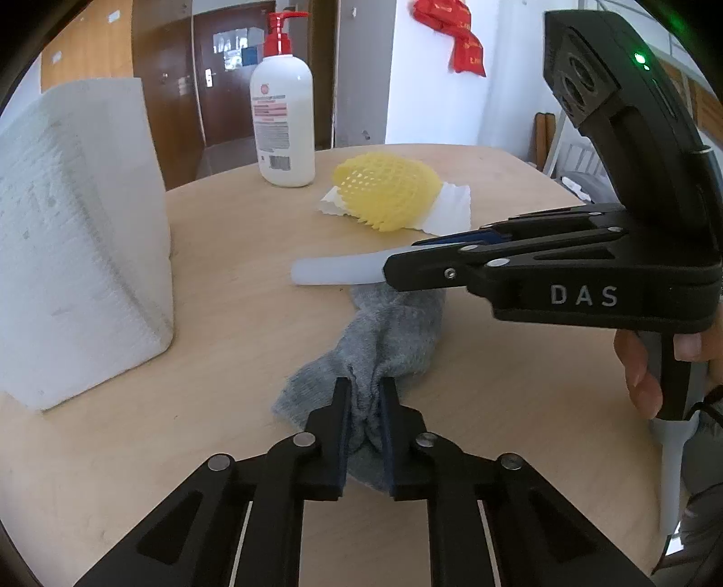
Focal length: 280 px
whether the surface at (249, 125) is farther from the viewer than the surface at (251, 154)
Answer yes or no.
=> Yes
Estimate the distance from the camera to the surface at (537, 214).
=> 13.2 centimeters
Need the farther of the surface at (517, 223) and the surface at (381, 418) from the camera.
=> The surface at (517, 223)
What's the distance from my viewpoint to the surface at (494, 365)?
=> 14.4 centimeters
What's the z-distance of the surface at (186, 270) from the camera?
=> 18.3 centimeters
